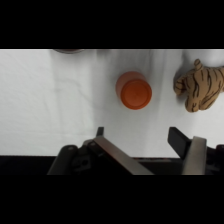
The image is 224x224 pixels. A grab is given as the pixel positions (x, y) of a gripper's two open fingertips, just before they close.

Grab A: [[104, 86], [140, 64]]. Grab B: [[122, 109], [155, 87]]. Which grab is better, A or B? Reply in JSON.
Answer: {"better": "B", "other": "slips"}

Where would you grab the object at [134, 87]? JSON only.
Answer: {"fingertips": [[116, 102], [149, 77]]}

